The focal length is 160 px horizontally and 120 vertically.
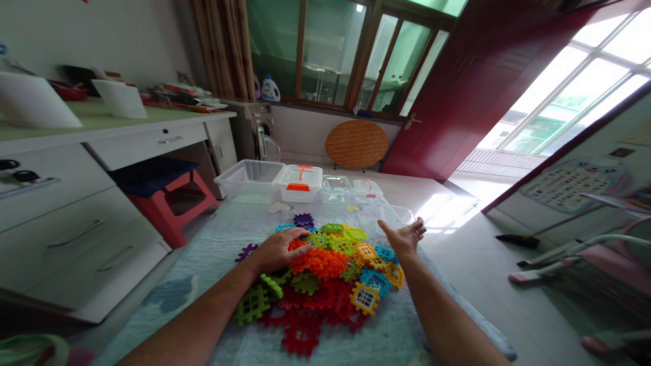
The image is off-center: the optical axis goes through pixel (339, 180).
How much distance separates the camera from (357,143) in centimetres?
197.9

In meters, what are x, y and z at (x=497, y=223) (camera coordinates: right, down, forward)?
(1.746, 0.627, 1.742)

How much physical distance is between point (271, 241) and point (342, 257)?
0.505ft

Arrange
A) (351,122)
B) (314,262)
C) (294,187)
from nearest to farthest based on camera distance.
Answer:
(314,262) → (294,187) → (351,122)

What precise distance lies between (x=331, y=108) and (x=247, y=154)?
1.269m

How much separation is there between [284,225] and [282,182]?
0.557 feet

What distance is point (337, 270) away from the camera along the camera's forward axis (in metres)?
0.309

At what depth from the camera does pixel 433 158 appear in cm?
232.9

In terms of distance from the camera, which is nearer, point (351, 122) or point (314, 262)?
point (314, 262)

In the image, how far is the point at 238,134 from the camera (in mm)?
1270

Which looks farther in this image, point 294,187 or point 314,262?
point 294,187

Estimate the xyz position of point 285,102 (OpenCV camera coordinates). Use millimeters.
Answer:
(-601, -1169, 1786)

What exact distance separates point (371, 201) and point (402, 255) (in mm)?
325

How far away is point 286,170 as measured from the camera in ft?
1.987

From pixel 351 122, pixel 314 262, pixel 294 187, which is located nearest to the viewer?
pixel 314 262

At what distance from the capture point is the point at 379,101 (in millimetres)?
2131

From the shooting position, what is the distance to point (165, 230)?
0.732m

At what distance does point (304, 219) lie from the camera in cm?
48.6

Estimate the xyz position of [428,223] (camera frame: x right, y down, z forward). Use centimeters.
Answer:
(190.7, 121.8, 334.8)

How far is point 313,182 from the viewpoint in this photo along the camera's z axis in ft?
1.770

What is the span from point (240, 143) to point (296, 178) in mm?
1069

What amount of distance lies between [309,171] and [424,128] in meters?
1.933
